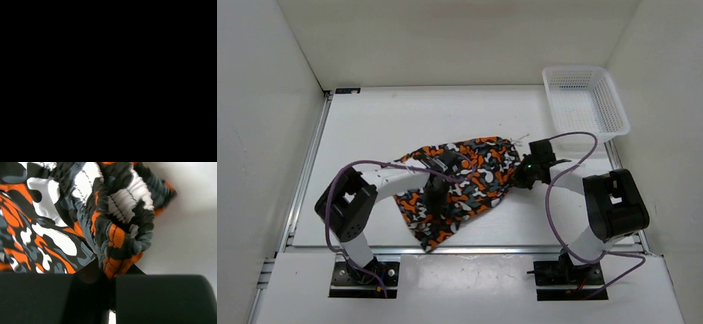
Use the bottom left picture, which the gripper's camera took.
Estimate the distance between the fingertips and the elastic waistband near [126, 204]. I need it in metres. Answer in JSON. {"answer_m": 0.066}
